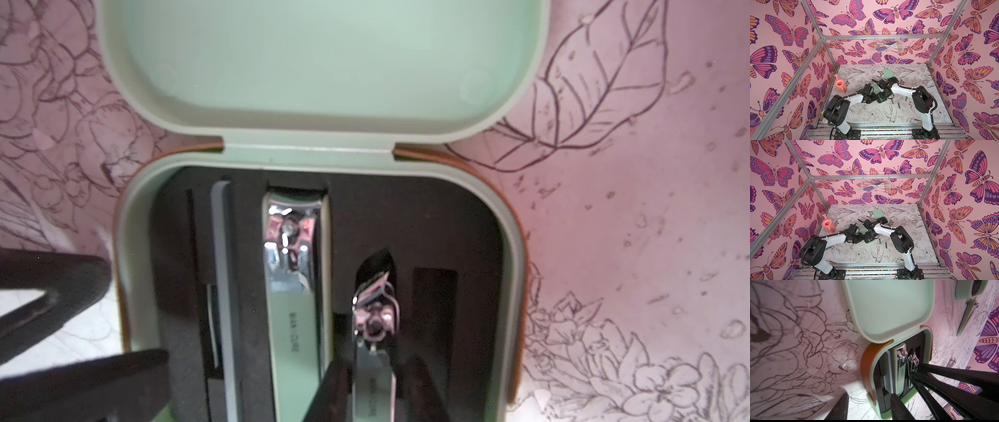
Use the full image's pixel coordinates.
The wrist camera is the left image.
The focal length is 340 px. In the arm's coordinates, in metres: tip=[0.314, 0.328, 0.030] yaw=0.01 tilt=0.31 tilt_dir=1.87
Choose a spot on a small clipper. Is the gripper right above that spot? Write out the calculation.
Small clipper: at (373, 394)
Going straight down, the gripper lands at: (378, 366)
Error right in the picture ~ -0.002 m
Error up in the picture ~ -0.010 m
Picture right, in the arm's axes = (cos(yaw), sin(yaw)) = (cos(0.01), sin(0.01)) = (1.000, 0.010)
Picture up, in the arm's axes = (-sin(yaw), cos(yaw)) = (-0.010, 1.000)
Move = error right * picture right + error up * picture up = -0.002 * (1.000, 0.010) + (-0.010) * (-0.010, 1.000) = (-0.002, -0.010) m
Target = tip + move = (0.314, 0.328) + (-0.002, -0.010) = (0.312, 0.318) m
Length of the move = sqrt((-0.002)**2 + (-0.010)**2) = 0.010 m
Lined up (within 0.02 m)? 0.010 < 0.02, so yes
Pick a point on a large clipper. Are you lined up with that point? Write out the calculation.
Large clipper: at (294, 309)
Going straight down, the gripper lands at: (378, 366)
Error right in the picture ~ -0.025 m
Error up in the picture ~ 0.016 m
Picture right, in the arm's axes = (cos(yaw), sin(yaw)) = (cos(0.01), sin(0.01)) = (1.000, 0.010)
Picture up, in the arm's axes = (-sin(yaw), cos(yaw)) = (-0.010, 1.000)
Move = error right * picture right + error up * picture up = -0.025 * (1.000, 0.010) + 0.016 * (-0.010, 1.000) = (-0.025, 0.016) m
Target = tip + move = (0.314, 0.328) + (-0.025, 0.016) = (0.289, 0.344) m
Length of the move = sqrt((-0.025)**2 + 0.016**2) = 0.030 m
Lined up (within 0.02 m)? 0.030 >= 0.02, so no
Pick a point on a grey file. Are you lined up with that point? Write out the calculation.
Grey file: at (228, 309)
Going straight down, the gripper lands at: (378, 366)
Error right in the picture ~ -0.045 m
Error up in the picture ~ 0.015 m
Picture right, in the arm's axes = (cos(yaw), sin(yaw)) = (cos(0.01), sin(0.01)) = (1.000, 0.010)
Picture up, in the arm's axes = (-sin(yaw), cos(yaw)) = (-0.010, 1.000)
Move = error right * picture right + error up * picture up = -0.045 * (1.000, 0.010) + 0.015 * (-0.010, 1.000) = (-0.045, 0.015) m
Target = tip + move = (0.314, 0.328) + (-0.045, 0.015) = (0.269, 0.343) m
Length of the move = sqrt((-0.045)**2 + 0.015**2) = 0.047 m
Lined up (within 0.02 m)? 0.047 >= 0.02, so no
